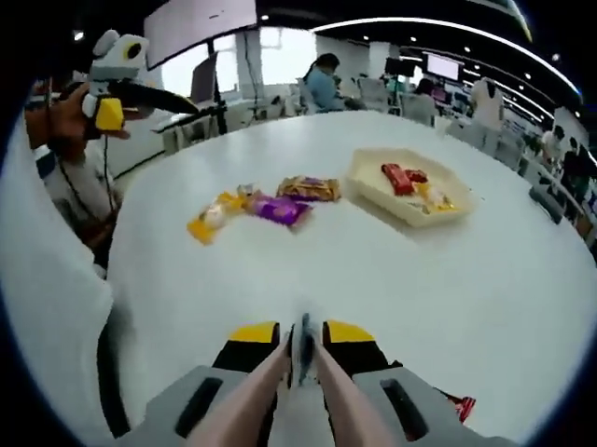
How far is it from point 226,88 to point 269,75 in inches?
42.21

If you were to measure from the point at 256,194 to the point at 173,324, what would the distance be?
188 millimetres

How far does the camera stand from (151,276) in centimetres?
17.5

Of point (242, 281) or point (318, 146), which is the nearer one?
point (242, 281)

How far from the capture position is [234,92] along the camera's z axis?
3.475 m

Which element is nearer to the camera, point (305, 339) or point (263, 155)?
point (305, 339)

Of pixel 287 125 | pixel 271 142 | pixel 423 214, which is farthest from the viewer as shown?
pixel 287 125

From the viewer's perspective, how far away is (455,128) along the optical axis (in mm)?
1578

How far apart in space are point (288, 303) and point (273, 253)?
5.7cm

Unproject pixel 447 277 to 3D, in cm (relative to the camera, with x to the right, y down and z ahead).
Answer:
(14.6, 4.8, 15.5)

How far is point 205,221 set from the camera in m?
0.214

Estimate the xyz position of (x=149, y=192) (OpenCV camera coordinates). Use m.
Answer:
(-0.329, -0.082, 0.329)

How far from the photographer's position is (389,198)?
208 millimetres

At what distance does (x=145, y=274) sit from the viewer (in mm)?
176

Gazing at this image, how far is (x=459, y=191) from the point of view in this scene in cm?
23.8

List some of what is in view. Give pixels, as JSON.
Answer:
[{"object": "white table", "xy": [485, 280]}, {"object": "clear-wrapped sweet", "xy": [302, 346]}, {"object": "hexagonal tray", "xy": [409, 201]}]

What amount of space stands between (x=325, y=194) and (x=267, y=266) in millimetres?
124

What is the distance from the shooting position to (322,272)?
0.176 metres
